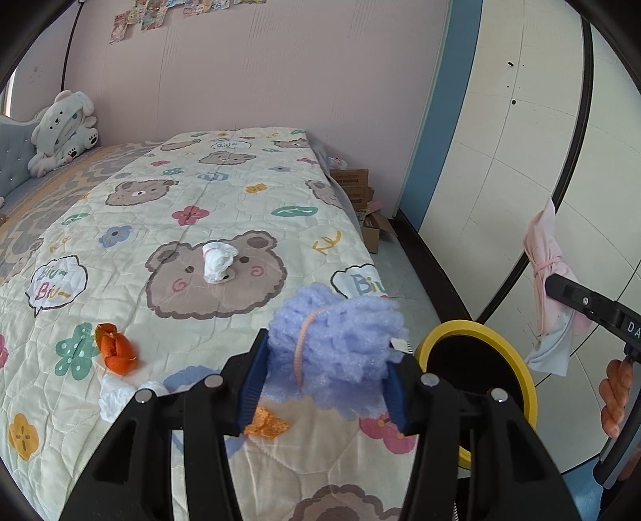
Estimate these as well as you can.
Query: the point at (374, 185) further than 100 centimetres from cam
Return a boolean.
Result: true
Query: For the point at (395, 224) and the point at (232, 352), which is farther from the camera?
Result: the point at (395, 224)
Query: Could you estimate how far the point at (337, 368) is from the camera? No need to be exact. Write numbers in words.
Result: eight centimetres
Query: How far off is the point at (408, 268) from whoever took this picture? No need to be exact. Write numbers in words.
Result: one hundred forty-nine centimetres
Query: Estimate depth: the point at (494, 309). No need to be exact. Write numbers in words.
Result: eighty centimetres
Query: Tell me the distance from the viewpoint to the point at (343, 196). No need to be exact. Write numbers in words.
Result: seventy-two centimetres
